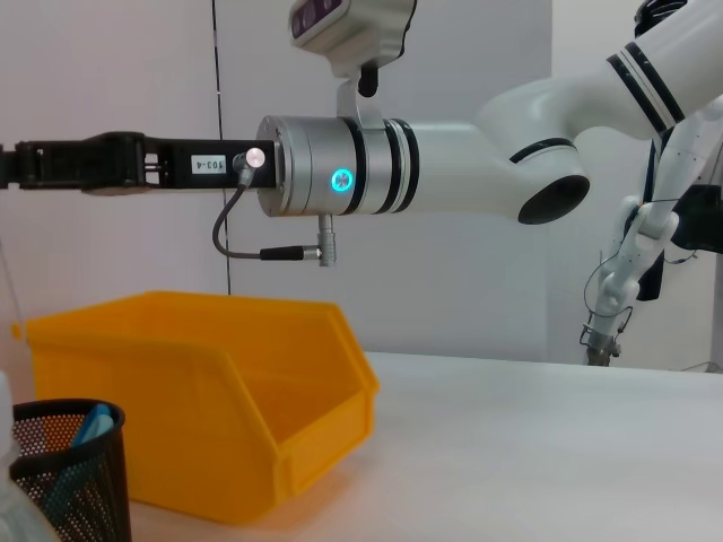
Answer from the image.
Between point (582, 278) and the bin located at (226, 395), what's closest to the camera?
The bin located at (226, 395) is the nearer one.

Between point (321, 435) and point (144, 228), what's closest to the camera?
Point (321, 435) is the nearer one.

Between point (63, 503) and point (469, 63), what's closest to the camera?
Point (63, 503) is the nearer one.

Between point (202, 119) and point (124, 359), what's closest to the camera?
Point (124, 359) is the nearer one.

How distant is point (144, 228) from the bin located at (226, 395)? Measure in inches.
That's roughly 14.0 inches.

What is the true 3D distance from point (202, 119) to point (63, 503)? Measure in inches.
It comes to 23.9 inches.

